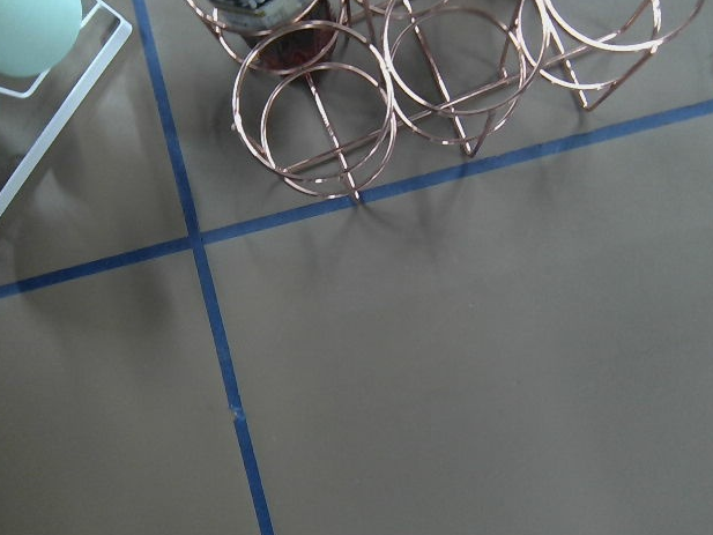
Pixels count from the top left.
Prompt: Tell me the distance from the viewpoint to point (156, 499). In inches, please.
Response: 16.2

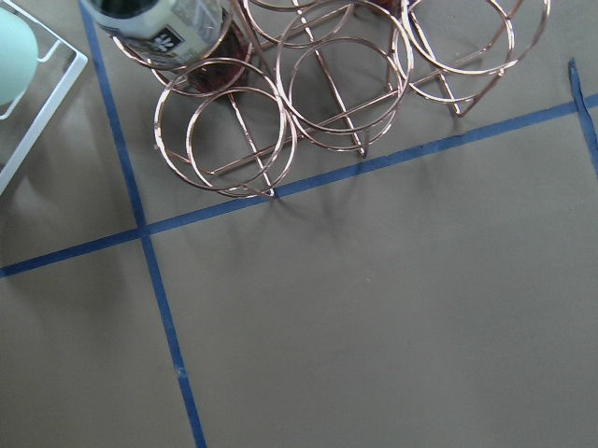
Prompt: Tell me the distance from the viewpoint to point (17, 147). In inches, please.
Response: 16.4

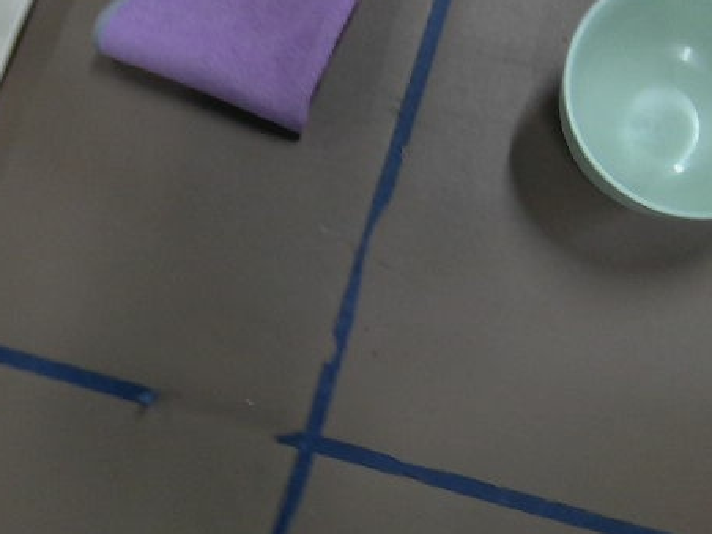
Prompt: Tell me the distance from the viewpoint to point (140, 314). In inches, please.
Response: 15.9

